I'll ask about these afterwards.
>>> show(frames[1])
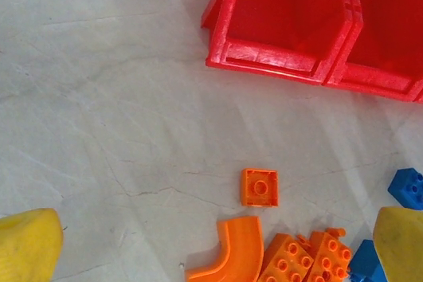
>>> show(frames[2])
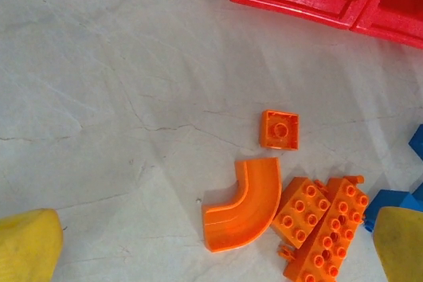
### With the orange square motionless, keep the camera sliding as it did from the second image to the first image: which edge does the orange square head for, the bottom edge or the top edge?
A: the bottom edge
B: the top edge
A: the bottom edge

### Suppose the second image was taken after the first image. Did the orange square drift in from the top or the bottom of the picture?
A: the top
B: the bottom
B: the bottom

